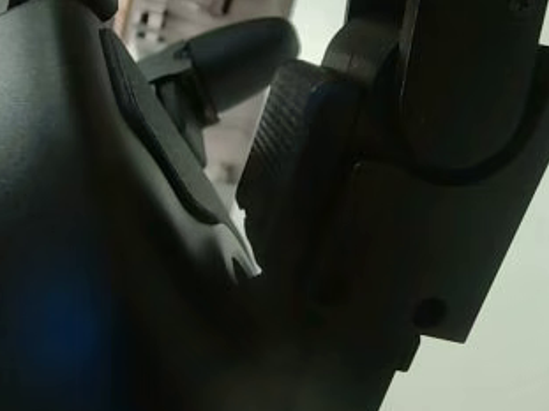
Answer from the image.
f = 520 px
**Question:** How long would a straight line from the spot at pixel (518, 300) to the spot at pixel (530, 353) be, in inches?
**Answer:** Around 0.5 inches

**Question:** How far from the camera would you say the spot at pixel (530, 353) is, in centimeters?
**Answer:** Around 12.4 centimeters

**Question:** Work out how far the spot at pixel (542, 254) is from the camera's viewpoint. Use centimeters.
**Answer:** Around 12.2 centimeters

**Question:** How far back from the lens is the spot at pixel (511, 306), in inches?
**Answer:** Around 5.1 inches

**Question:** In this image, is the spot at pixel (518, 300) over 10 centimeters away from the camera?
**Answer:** Yes

